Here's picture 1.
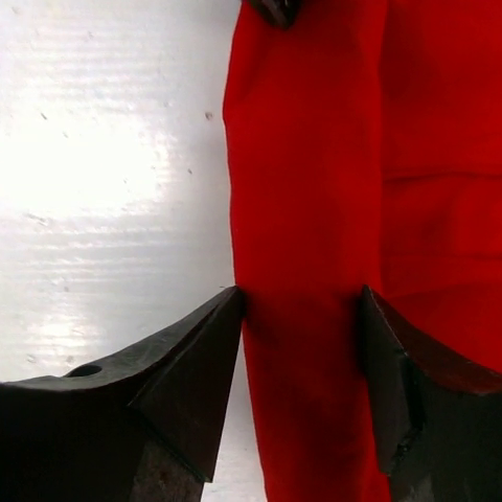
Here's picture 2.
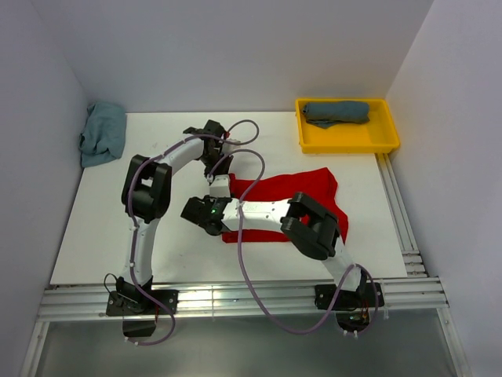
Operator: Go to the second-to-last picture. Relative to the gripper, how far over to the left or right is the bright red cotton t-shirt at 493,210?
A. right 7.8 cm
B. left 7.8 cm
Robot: A
